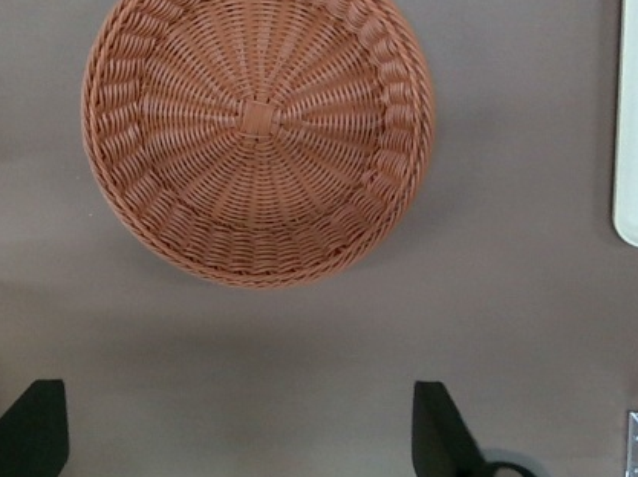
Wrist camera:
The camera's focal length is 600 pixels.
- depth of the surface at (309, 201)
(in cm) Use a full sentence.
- The estimated depth of the surface at (309, 201) from the camera is 55.3 cm.
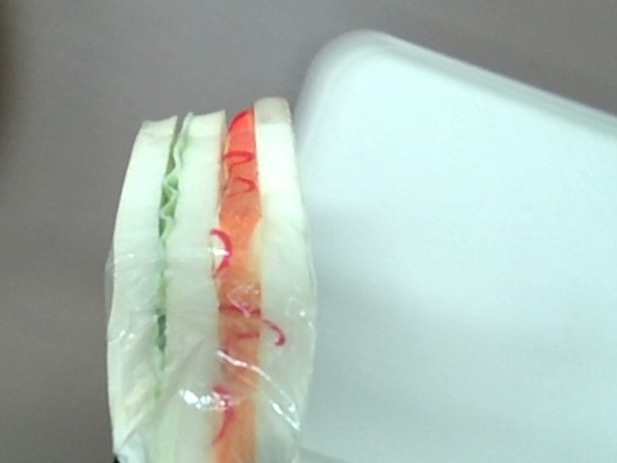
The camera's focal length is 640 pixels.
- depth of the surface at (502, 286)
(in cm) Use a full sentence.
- The estimated depth of the surface at (502, 286) from the camera is 38.3 cm.
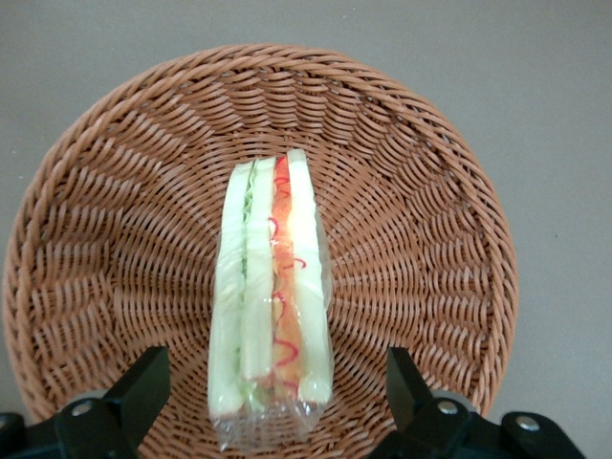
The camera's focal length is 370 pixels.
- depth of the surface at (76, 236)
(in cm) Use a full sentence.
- The estimated depth of the surface at (76, 236) from the camera is 22.5 cm.
